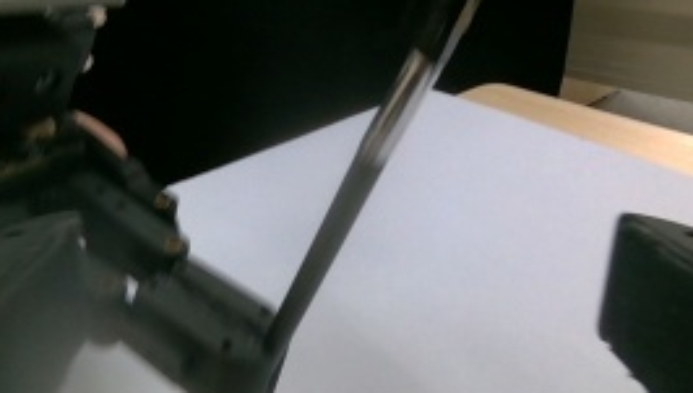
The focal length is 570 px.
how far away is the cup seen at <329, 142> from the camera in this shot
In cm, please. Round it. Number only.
Not in the image
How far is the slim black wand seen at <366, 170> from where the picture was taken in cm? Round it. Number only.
10
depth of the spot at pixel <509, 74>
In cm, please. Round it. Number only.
129
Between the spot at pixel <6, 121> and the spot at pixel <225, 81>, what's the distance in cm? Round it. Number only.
75
